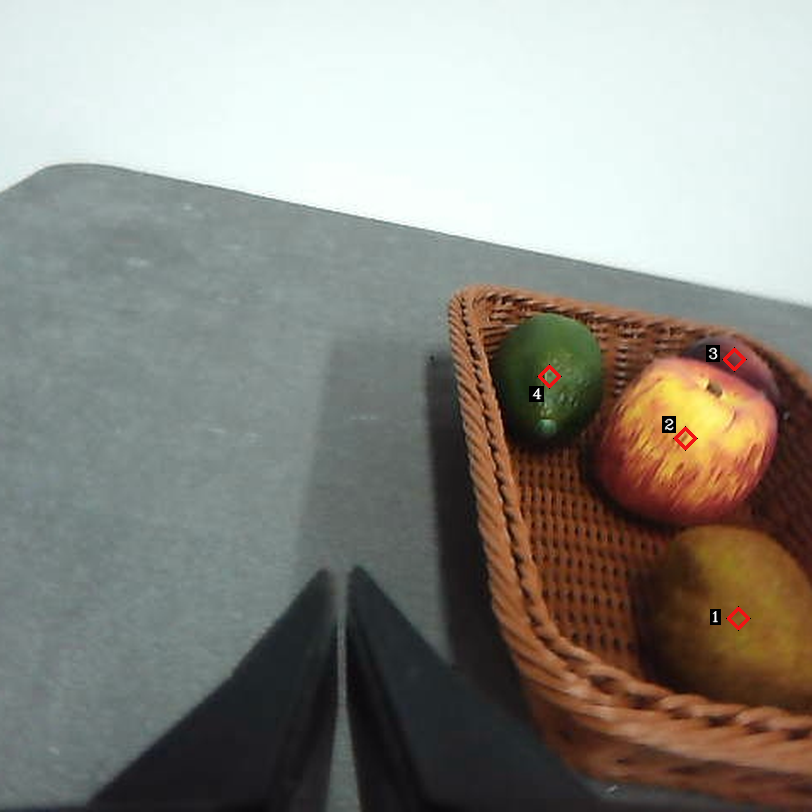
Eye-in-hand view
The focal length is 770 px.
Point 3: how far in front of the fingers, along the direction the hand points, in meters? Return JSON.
{"value_m": 0.269}
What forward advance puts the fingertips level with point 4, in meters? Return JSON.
{"value_m": 0.247}
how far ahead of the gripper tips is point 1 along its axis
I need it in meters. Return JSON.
{"value_m": 0.105}
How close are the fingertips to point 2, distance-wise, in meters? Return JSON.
{"value_m": 0.244}
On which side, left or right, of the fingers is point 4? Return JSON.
{"value": "right"}
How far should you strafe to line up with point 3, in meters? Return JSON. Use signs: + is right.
{"right_m": 0.197}
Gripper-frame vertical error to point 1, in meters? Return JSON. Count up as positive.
{"up_m": -0.080}
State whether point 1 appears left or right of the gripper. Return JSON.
{"value": "right"}
